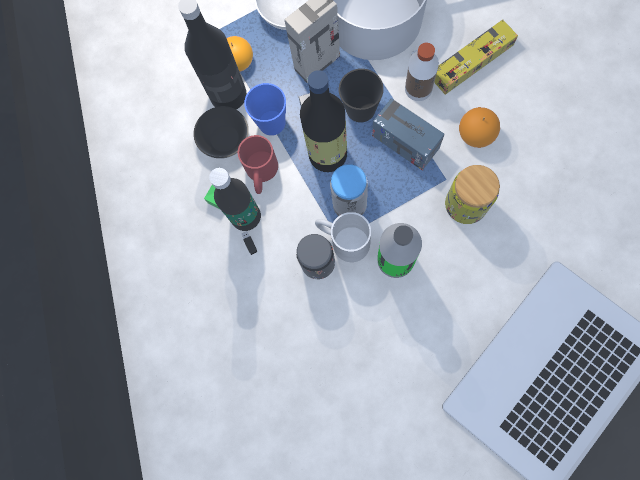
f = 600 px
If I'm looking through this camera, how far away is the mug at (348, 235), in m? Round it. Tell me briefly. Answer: Roughly 1.14 metres from the viewpoint.
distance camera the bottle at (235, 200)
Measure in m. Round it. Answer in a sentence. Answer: I'd estimate 1.01 metres.
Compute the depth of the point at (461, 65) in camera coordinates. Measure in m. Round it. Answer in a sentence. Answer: The camera is 1.17 metres from the point at (461, 65).
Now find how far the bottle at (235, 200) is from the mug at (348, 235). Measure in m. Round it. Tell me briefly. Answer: Just about 0.24 metres.
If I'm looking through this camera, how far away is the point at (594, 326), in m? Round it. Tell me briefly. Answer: 1.07 metres or so.
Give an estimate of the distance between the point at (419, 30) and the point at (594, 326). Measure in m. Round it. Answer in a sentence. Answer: I get 0.66 metres.
